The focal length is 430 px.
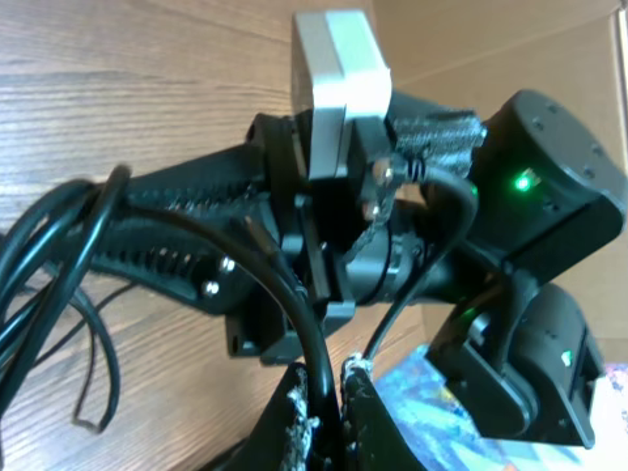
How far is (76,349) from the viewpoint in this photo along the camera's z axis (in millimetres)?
443

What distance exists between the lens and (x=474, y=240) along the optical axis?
196 millimetres

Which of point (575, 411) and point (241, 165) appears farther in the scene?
point (575, 411)

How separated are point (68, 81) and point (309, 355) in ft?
1.59

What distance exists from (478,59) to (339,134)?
81.4cm

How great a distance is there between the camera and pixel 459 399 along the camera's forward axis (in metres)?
0.21

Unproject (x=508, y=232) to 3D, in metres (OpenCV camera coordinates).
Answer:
(0.087, -0.001, 0.185)

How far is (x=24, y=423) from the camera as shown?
0.41m

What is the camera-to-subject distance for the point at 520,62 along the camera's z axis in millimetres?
763

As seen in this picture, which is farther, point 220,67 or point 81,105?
point 220,67

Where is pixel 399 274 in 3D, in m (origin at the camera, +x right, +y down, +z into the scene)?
(0.040, 0.018, 0.198)

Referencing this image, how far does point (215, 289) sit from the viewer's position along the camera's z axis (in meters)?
0.18

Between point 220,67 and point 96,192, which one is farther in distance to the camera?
point 220,67

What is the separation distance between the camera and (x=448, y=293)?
0.22 meters

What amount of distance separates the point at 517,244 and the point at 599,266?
68.7 centimetres

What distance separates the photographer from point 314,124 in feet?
0.42

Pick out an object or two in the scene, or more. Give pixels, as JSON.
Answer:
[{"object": "cable strand", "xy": [323, 380]}]

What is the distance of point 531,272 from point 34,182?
448mm
